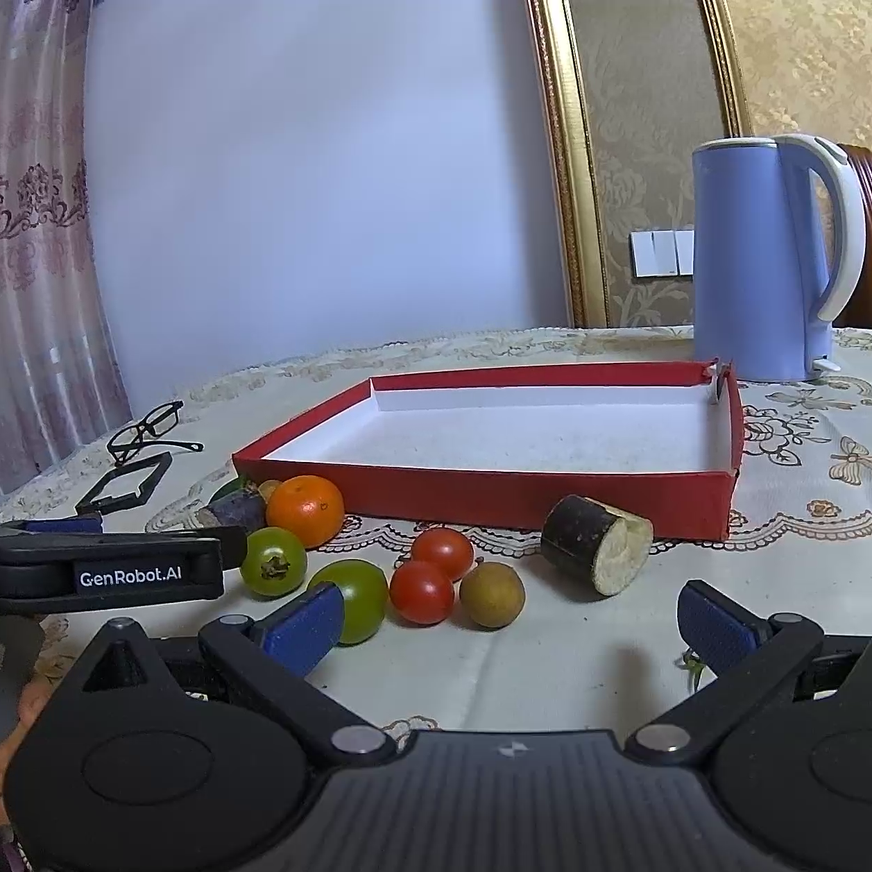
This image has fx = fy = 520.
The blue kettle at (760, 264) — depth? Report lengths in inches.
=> Its depth is about 15.8 in.
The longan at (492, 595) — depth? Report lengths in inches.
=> Its depth is about 7.5 in.
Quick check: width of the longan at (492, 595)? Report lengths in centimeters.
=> That'd be about 2.6 cm.
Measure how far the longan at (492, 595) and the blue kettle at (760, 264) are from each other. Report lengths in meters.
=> Around 0.386 m, point to point.
